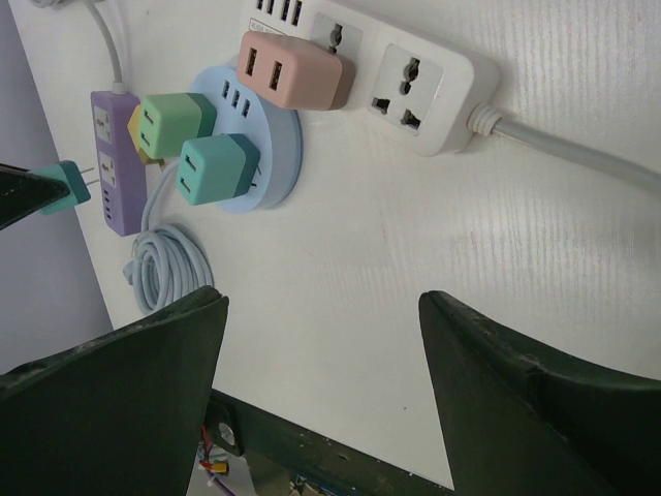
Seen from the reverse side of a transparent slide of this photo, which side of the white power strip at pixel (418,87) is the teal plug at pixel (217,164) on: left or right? right
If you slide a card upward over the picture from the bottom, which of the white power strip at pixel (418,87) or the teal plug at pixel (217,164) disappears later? the white power strip
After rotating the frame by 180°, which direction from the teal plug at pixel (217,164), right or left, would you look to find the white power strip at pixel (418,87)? left
